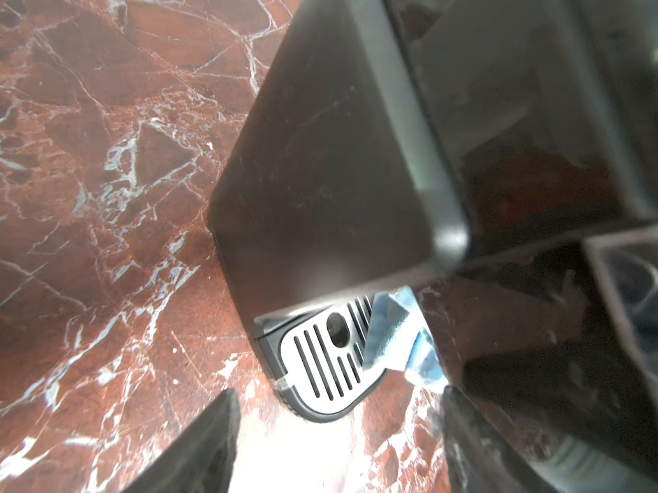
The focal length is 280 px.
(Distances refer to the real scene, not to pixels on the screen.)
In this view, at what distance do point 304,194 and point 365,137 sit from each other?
3.8 centimetres

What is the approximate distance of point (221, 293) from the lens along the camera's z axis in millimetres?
213

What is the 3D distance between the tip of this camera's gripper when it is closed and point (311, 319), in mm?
125

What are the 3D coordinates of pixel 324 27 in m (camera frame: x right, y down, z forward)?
(-0.001, -0.056, 0.075)

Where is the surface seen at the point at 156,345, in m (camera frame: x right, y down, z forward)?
(-0.113, 0.061, 0.187)

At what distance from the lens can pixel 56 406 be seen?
0.158 m

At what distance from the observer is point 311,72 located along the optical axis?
0.277ft

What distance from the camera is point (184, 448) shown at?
70 millimetres

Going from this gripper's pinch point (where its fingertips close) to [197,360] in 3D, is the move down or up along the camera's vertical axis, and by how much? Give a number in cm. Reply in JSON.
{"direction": "down", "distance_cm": 2.4}

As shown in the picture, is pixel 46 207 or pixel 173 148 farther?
pixel 173 148

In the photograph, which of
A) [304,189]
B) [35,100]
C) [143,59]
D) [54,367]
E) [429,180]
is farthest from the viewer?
[143,59]

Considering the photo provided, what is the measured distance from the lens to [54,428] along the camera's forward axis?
0.513ft

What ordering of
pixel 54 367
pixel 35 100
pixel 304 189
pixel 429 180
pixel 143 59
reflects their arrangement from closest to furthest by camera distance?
1. pixel 429 180
2. pixel 304 189
3. pixel 54 367
4. pixel 35 100
5. pixel 143 59

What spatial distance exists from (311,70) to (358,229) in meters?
0.047

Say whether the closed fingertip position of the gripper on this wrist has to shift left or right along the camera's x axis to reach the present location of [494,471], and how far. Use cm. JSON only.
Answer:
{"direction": "right", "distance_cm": 3.3}

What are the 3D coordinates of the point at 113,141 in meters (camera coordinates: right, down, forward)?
(-0.152, -0.069, 0.201)

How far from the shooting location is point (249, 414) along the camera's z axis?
0.204 m

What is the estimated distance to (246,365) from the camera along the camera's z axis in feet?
0.690

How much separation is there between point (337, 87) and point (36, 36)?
247 mm

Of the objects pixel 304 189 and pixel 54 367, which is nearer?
pixel 304 189

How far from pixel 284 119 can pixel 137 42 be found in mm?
211

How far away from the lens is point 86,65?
0.203m

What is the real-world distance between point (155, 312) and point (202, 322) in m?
0.030

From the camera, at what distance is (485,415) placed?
0.077m

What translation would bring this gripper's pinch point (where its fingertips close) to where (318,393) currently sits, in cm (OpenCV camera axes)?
(-1.1, 5.3, 11.4)

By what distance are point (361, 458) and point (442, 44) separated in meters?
0.277

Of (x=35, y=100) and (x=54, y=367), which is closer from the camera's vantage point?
(x=54, y=367)
